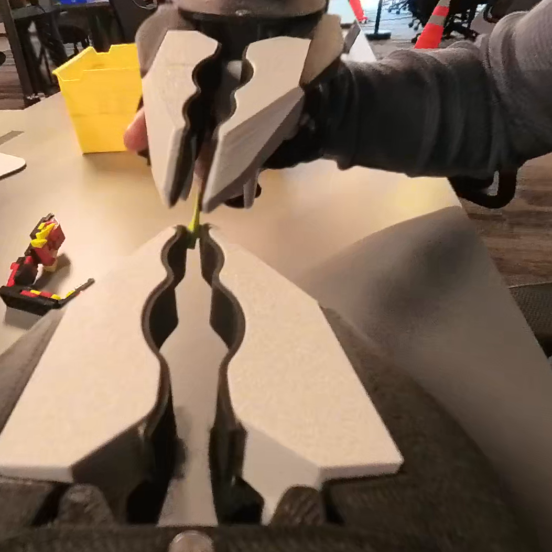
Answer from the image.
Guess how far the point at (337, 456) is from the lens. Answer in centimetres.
Approximately 6.9 centimetres.
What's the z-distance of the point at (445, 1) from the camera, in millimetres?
Close to 3228 millimetres.
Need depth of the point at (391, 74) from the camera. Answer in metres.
About 0.326 metres.
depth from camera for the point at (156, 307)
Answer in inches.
Somewhere near 3.7 inches.
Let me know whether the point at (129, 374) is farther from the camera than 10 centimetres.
no
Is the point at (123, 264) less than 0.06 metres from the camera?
no
